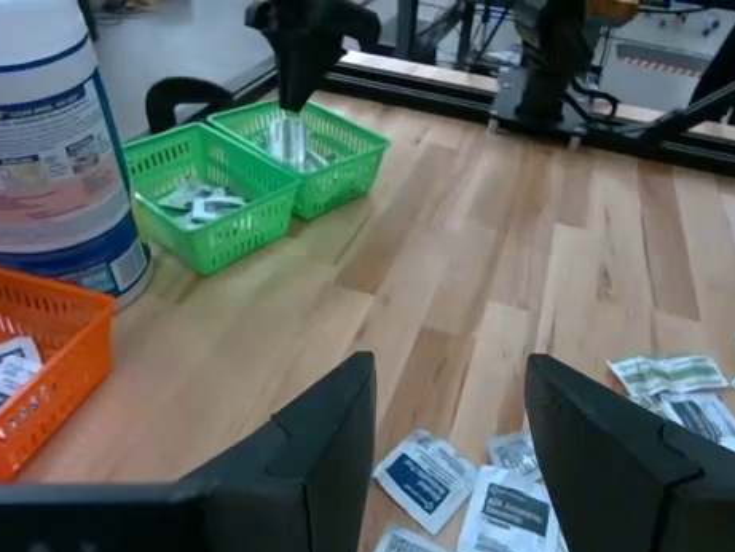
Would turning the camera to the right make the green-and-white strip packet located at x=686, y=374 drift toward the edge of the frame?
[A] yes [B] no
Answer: B
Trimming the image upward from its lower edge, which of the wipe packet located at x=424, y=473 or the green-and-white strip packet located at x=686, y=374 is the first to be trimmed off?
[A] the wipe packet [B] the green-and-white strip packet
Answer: A
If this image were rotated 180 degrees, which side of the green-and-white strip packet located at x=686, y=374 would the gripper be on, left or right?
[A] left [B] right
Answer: B
